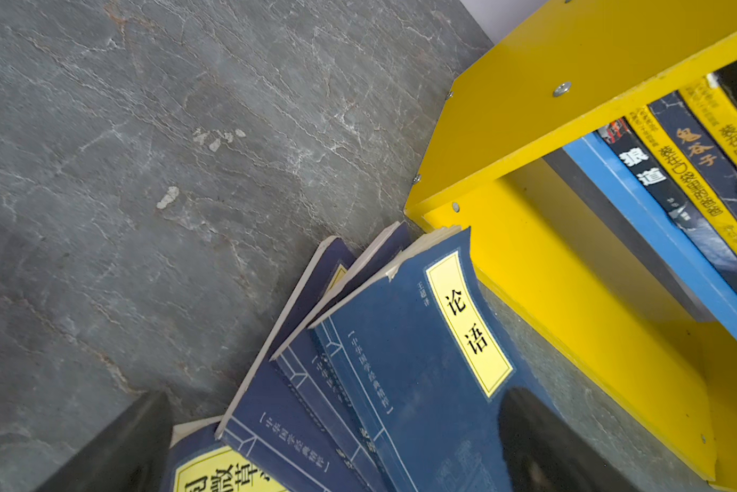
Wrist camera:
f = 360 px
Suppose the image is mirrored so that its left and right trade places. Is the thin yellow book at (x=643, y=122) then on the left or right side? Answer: left
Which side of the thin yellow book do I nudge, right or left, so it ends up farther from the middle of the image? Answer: left
